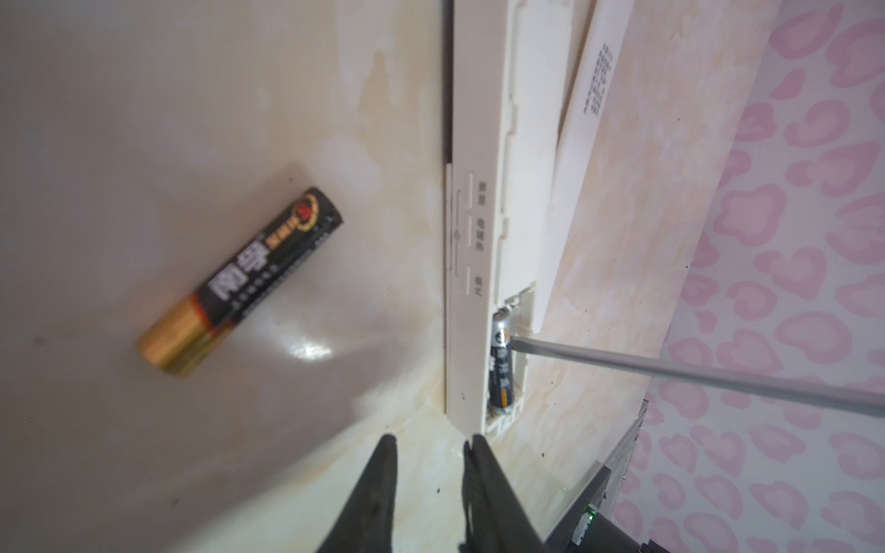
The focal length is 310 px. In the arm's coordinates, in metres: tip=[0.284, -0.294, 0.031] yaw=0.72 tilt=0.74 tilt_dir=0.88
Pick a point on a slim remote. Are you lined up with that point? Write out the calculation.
Slim remote: at (478, 143)
Spot straight below the gripper: (384, 411)
Gap right in the image: about 0.024 m
Gap up in the image: about 0.082 m
Image right, in the arm's axes = (cos(yaw), sin(yaw)) = (cos(0.72), sin(0.72)) = (0.752, 0.659)
Image up, in the arm's axes = (-sin(yaw), cos(yaw)) = (-0.659, 0.752)
Move = gap right * image right + gap up * image up = 0.024 * (0.752, 0.659) + 0.082 * (-0.659, 0.752) = (-0.036, 0.077) m
New position = tip + move = (0.284, -0.294) + (-0.036, 0.077) = (0.248, -0.217) m
Length of the move = sqrt((-0.036)^2 + 0.077^2) = 0.085 m
Lined up (within 0.02 m)? 0.085 >= 0.02, so no
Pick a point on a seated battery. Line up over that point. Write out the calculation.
Seated battery: at (501, 364)
Spot straight below the gripper: (384, 411)
Gap right in the image: about 0.042 m
Gap up in the image: about 0.008 m
Image right, in the arm's axes = (cos(yaw), sin(yaw)) = (cos(0.72), sin(0.72)) = (0.752, 0.659)
Image up, in the arm's axes = (-sin(yaw), cos(yaw)) = (-0.659, 0.752)
Move = gap right * image right + gap up * image up = 0.042 * (0.752, 0.659) + 0.008 * (-0.659, 0.752) = (0.026, 0.034) m
New position = tip + move = (0.284, -0.294) + (0.026, 0.034) = (0.310, -0.260) m
Length of the move = sqrt(0.026^2 + 0.034^2) = 0.043 m
Already lined up (within 0.02 m)? 0.043 >= 0.02, so no
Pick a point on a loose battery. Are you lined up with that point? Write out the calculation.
Loose battery: at (242, 282)
Spot straight below the gripper: (384, 411)
Gap right in the image: about -0.036 m
Gap up in the image: about 0.058 m
Image right, in the arm's axes = (cos(yaw), sin(yaw)) = (cos(0.72), sin(0.72)) = (0.752, 0.659)
Image up, in the arm's axes = (-sin(yaw), cos(yaw)) = (-0.659, 0.752)
Move = gap right * image right + gap up * image up = -0.036 * (0.752, 0.659) + 0.058 * (-0.659, 0.752) = (-0.065, 0.020) m
New position = tip + move = (0.284, -0.294) + (-0.065, 0.020) = (0.219, -0.274) m
Length of the move = sqrt((-0.065)^2 + 0.020^2) = 0.068 m
Lined up (within 0.02 m)? 0.068 >= 0.02, so no
